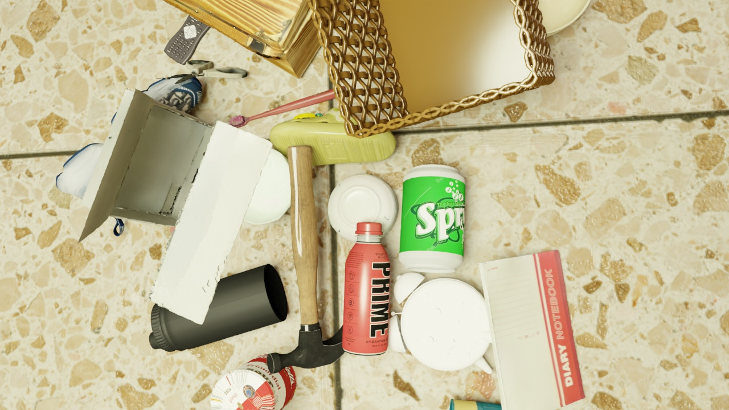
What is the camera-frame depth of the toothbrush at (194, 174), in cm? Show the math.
Edge pixels: (224, 123), (171, 216)
Actual span across the line of sight ~ 16.9 cm
Apparent span = sqrt((224 - 171)**2 + (216 - 123)**2) = 107 px
Focal length ~ 520 px
Depth = focal length * actual span / apparent span = 520 * 16.9 / 107 = 82.1 cm
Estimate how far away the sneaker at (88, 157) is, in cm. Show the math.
Edge pixels: (201, 83), (115, 226)
Actual span across the line of sight ~ 25.8 cm
Apparent span = sqrt((201 - 115)**2 + (226 - 83)**2) = 167 px
Depth = focal length * actual span / apparent span = 520 * 25.8 / 167 = 80.3 cm
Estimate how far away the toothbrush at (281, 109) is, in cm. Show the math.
Edge pixels: (229, 124), (334, 92)
Actual span across the line of sight ~ 16.9 cm
Apparent span = sqrt((334 - 229)**2 + (124 - 92)**2) = 110 px
Depth = focal length * actual span / apparent span = 520 * 16.9 / 110 = 79.9 cm
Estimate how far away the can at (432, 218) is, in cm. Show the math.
Edge pixels: (436, 164), (430, 273)
Actual span across the line of sight ~ 15.1 cm
Apparent span = sqrt((436 - 430)**2 + (273 - 164)**2) = 109 px
Depth = focal length * actual span / apparent span = 520 * 15.1 / 109 = 72.0 cm
